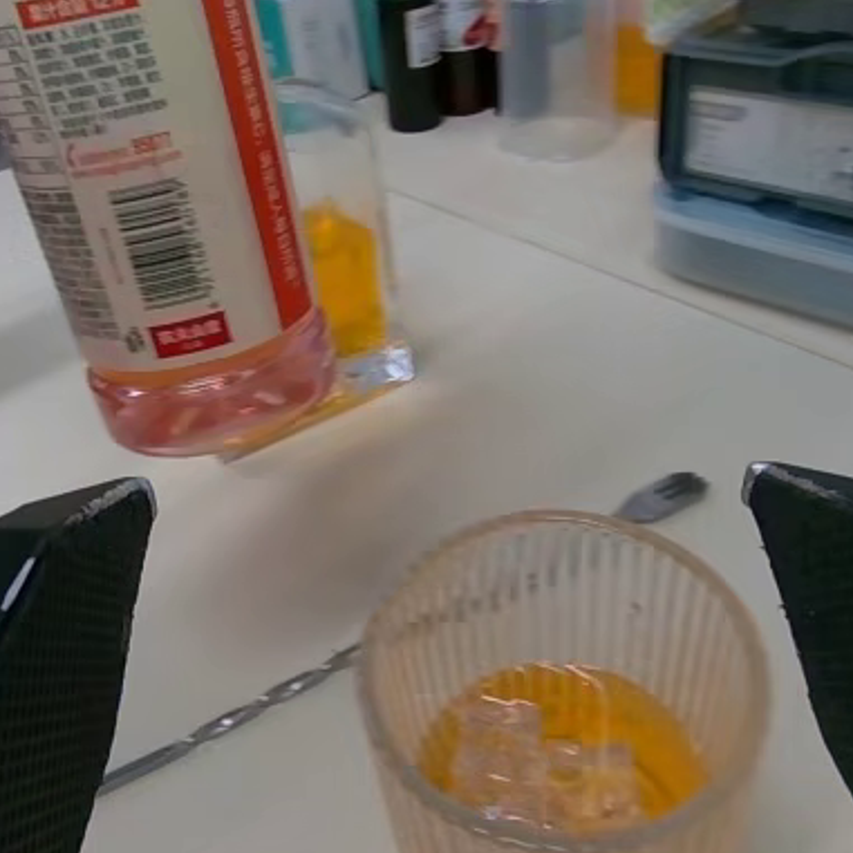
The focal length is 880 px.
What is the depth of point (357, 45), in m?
0.615
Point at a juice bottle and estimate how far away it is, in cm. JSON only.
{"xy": [151, 173], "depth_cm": 19.8}
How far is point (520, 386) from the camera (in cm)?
35.9
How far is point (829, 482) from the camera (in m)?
0.090
